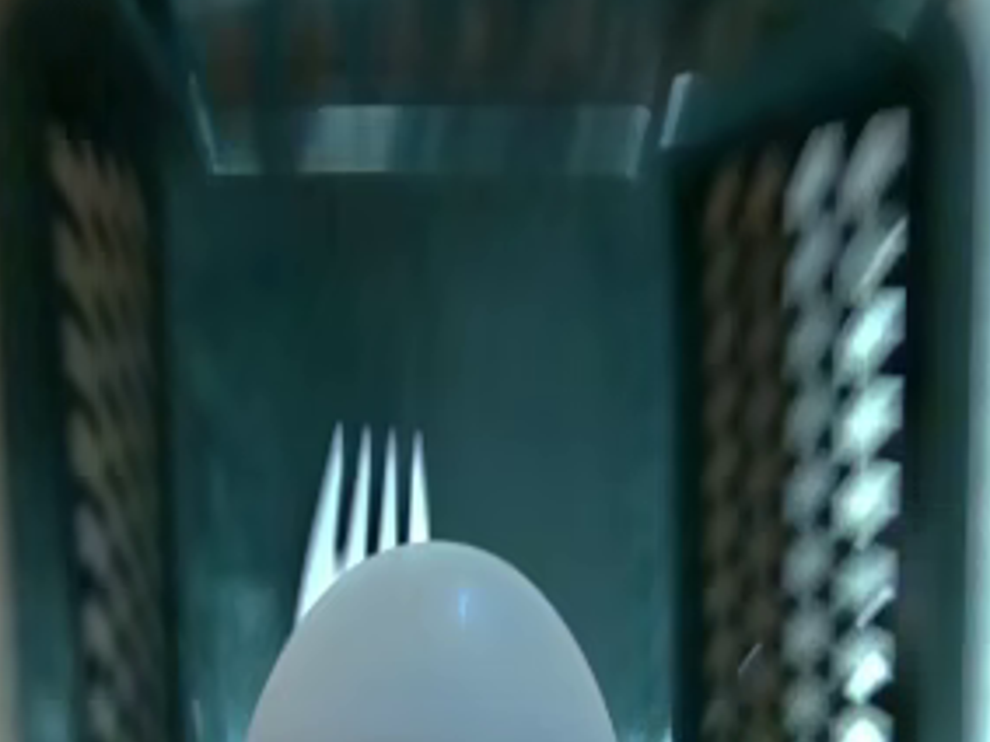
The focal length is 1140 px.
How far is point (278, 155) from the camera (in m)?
0.211
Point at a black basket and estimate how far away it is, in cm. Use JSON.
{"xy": [477, 152], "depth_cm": 21.6}
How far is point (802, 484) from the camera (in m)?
0.183
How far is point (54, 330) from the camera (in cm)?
14.2
